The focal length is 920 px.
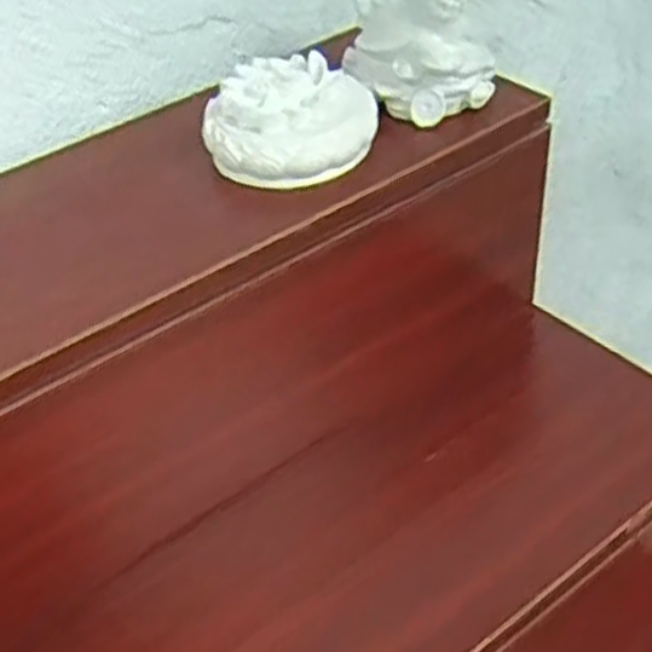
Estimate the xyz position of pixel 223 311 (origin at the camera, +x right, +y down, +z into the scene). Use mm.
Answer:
(-66, -9, 599)

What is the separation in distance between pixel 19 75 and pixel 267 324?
0.856 feet

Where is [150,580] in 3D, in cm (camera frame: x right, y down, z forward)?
(-11.4, 16.5, 59.4)

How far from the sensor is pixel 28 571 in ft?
1.96

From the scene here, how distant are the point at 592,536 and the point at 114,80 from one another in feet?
1.58

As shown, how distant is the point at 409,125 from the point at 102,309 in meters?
0.25

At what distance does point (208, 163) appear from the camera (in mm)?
638

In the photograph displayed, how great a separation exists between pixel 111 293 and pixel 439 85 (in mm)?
263

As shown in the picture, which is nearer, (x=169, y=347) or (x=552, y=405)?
(x=169, y=347)

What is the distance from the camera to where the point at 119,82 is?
0.72m

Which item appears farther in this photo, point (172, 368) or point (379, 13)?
point (379, 13)

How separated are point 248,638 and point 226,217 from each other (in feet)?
0.86

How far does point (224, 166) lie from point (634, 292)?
0.89 metres

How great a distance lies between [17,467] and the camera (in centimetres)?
58.2

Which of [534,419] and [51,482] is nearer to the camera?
[51,482]

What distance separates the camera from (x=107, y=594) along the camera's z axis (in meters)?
0.60

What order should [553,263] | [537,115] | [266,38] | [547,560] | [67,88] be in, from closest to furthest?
[547,560] → [537,115] → [67,88] → [266,38] → [553,263]

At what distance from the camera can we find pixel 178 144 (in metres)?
0.67

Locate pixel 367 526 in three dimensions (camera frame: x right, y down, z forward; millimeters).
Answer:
(28, 134, 612)

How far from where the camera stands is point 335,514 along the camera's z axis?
61.4 centimetres

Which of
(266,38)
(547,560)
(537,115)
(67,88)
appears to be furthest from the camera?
(266,38)

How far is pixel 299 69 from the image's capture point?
628mm

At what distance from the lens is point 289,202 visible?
1.944 ft
